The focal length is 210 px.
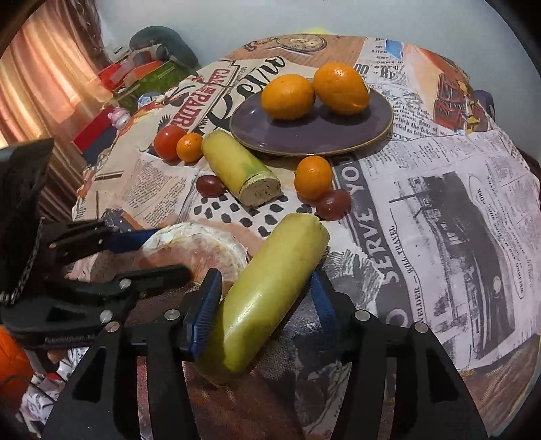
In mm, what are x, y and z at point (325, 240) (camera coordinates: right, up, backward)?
(37, -10, -123)

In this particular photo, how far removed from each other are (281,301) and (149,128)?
1.190 feet

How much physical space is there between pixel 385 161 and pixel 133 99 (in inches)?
64.04

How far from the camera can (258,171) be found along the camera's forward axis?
6.16 inches

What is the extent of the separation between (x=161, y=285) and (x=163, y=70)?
1.599 meters

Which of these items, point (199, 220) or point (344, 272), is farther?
point (199, 220)

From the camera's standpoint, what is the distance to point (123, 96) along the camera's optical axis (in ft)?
3.490

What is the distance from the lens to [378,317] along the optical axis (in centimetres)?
10.4

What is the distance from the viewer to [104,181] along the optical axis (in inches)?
12.23

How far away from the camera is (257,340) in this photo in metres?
0.093

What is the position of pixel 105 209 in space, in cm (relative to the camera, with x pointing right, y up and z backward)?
(-28.2, 2.6, -29.3)

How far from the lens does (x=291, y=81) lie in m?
0.191

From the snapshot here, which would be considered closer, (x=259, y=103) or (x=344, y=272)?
(x=344, y=272)

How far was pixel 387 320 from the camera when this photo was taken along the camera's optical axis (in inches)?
4.00

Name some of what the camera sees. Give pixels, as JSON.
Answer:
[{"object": "curtain", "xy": [41, 81]}]

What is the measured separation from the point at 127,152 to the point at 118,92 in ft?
4.561

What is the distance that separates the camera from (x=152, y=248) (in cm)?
14.7

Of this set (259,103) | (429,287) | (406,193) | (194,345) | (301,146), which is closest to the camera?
(194,345)
